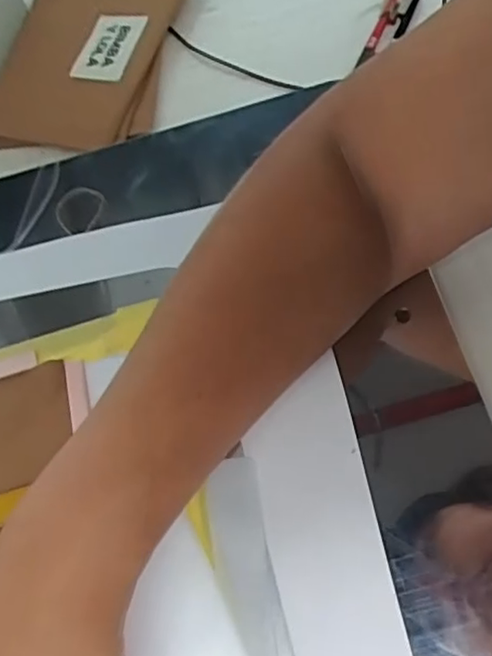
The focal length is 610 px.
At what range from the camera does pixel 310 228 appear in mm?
261

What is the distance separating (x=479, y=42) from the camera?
0.224 m

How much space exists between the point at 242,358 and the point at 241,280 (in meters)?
0.031

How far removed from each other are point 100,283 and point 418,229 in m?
0.182

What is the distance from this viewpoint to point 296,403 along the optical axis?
304 mm

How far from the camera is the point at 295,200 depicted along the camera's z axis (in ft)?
0.867

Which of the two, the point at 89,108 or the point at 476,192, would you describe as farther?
the point at 89,108

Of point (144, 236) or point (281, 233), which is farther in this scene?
point (144, 236)

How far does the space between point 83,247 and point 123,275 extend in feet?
0.103

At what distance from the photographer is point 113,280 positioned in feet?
1.176

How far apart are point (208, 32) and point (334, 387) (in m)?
0.315

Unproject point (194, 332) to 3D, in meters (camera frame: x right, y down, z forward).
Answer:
(-0.020, 0.002, 0.244)

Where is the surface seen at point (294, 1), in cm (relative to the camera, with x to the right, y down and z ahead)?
(3.6, -23.4, 46.4)

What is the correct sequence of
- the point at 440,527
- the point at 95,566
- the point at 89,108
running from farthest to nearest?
the point at 440,527 → the point at 89,108 → the point at 95,566

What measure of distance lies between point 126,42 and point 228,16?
3.10 inches

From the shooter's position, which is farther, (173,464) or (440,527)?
(440,527)

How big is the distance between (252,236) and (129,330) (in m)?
0.110

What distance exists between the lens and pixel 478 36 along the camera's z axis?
225mm

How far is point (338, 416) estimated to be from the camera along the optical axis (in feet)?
0.979

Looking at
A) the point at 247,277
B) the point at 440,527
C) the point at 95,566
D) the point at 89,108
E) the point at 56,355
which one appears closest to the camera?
the point at 95,566

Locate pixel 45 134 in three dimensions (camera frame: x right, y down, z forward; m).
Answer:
(-0.135, -0.130, 0.441)

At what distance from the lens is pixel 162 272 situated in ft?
1.161

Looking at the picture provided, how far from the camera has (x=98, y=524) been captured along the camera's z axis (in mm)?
217
